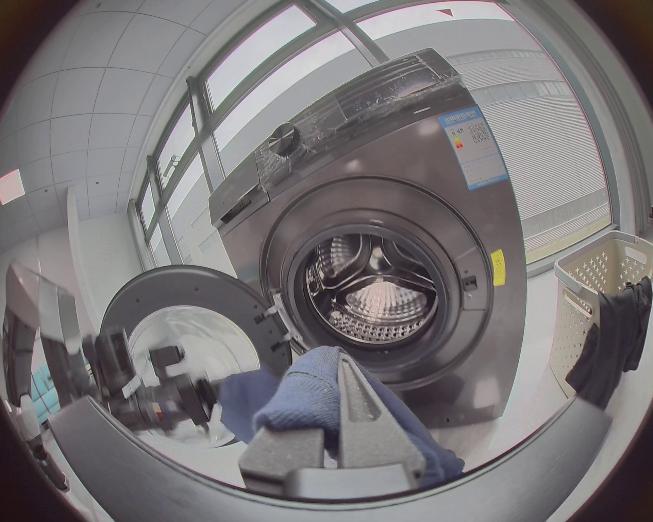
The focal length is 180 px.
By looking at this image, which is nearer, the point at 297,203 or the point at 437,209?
the point at 437,209

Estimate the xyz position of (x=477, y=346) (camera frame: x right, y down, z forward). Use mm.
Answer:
(266, 155, 237)

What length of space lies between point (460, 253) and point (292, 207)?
0.932 feet

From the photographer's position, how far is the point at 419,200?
225 millimetres

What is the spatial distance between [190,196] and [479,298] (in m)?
2.395

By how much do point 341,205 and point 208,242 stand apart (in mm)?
1857

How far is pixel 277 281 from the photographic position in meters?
0.388

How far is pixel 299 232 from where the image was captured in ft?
1.069

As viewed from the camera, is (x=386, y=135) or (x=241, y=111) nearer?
(x=386, y=135)

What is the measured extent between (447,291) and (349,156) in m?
0.256

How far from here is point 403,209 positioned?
0.790 ft

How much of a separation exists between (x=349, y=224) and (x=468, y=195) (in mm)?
181

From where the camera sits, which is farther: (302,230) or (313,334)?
(313,334)

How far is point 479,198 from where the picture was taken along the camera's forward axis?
0.186 meters

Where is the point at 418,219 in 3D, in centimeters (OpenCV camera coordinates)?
(13.0, -5.9, 23.7)

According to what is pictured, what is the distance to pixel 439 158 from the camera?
0.629 feet

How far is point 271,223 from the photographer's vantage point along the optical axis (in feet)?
1.103

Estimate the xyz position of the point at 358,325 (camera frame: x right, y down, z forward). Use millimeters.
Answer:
(109, 240, 617)

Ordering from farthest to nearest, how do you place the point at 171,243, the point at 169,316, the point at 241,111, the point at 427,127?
the point at 171,243 > the point at 241,111 > the point at 169,316 > the point at 427,127

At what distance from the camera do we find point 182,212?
5.850 feet

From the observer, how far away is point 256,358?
0.342 metres

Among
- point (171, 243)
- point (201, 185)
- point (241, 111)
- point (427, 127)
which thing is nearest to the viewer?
point (427, 127)

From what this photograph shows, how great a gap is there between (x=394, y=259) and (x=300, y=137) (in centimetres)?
43.2
